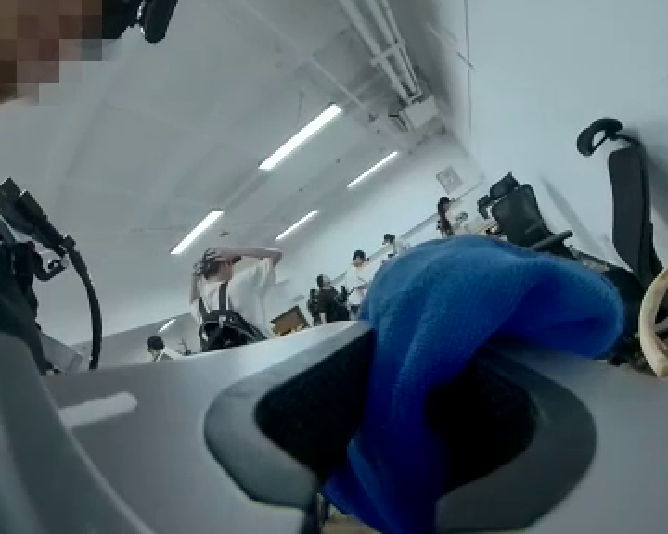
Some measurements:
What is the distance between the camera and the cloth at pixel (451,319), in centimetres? 8
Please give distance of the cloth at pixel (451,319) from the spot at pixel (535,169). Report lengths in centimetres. 270
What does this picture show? It shows a blue cloth at the dark jaws of a gripper in a bright room with people and office chairs in the background.
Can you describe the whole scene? A blue cloth is held between the dark jaws of a gripper, above a pale grey surface. Behind it is a tilted view of a large white room with long ceiling lights and several people, one of them with hands raised to the head. Dark office chairs stand along the right side.
